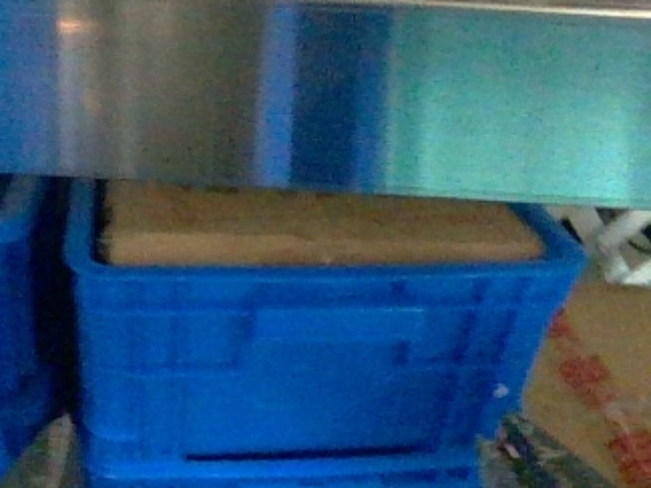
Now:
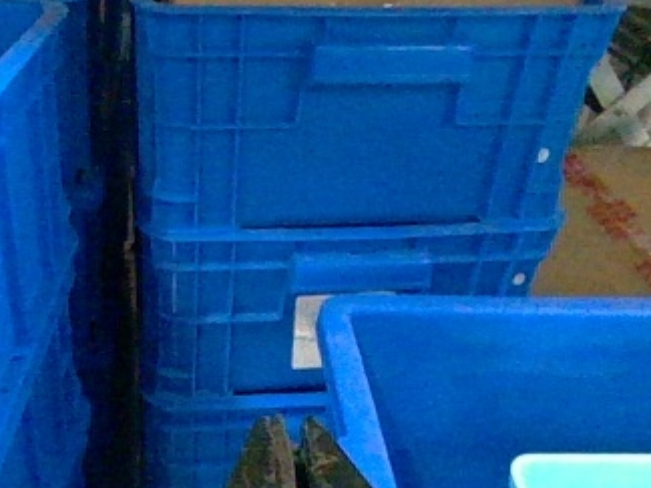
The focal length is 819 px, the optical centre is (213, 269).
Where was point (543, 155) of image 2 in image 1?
[501, 391]
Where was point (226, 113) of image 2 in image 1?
[167, 362]
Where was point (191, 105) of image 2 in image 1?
[131, 355]
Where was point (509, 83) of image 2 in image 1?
[463, 331]
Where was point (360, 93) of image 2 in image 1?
[307, 344]
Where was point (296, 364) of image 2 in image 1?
out of view
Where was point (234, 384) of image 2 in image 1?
out of view
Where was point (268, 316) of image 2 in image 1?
out of view
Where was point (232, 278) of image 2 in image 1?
out of view
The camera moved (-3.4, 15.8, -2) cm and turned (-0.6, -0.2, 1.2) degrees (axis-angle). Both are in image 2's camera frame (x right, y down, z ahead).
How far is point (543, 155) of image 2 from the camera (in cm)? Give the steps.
Same point in image 1: (501, 391)
Lens distortion: small
Without the rotation = (501, 391) rotated by (0.6, 0.2, -1.2) degrees = (506, 376)
Shift in y = 376 − 155 = 221 px
Pixels from centre = 376 − 269 = 107 px
Depth = (focal length × move down − pixels from centre × move ahead) ÷ shift = (819 × 15.8 − 107 × (-2)) ÷ 221 = (12940.2 − (-214)) ÷ 221 = 13154.2 ÷ 221 = 59.5 cm
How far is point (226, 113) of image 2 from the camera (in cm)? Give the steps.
Same point in image 1: (167, 362)
Lens distortion: small
Without the rotation = (167, 362) rotated by (0.6, 0.2, -1.2) degrees = (172, 354)
Shift in y = 354 − 113 = 241 px
Pixels from centre = 354 − 269 = 85 px
Depth = (focal length × move down − pixels from centre × move ahead) ÷ shift = (819 × 15.8 − 85 × (-2)) ÷ 241 = (12940.2 − (-170)) ÷ 241 = 13110.2 ÷ 241 = 54.4 cm
